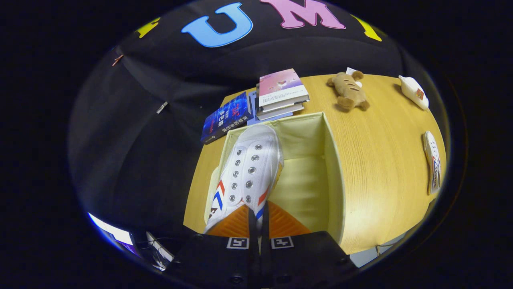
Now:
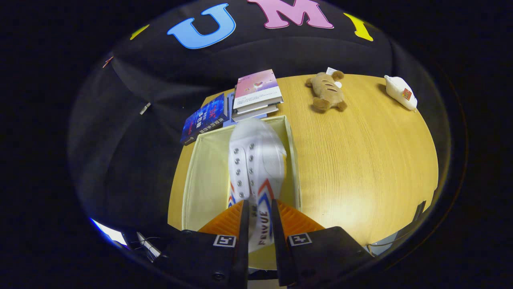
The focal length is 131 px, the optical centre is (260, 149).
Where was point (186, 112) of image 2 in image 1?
[205, 111]
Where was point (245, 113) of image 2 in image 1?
[271, 111]
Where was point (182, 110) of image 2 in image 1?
[201, 110]
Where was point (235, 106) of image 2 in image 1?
[260, 104]
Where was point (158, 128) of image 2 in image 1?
[175, 127]
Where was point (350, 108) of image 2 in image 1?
[372, 107]
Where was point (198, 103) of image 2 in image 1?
[217, 102]
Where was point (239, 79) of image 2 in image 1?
[261, 78]
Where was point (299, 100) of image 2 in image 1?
[323, 99]
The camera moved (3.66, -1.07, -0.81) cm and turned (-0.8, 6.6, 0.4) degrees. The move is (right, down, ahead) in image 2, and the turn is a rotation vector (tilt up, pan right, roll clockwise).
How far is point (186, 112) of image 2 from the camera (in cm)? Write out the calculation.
Same point in image 1: (205, 111)
Lens distortion: too large to triangulate
Estimated depth ≈ 80.8 cm
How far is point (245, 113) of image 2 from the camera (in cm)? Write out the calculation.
Same point in image 1: (271, 111)
Lens distortion: too large to triangulate
Estimated depth ≈ 41.4 cm
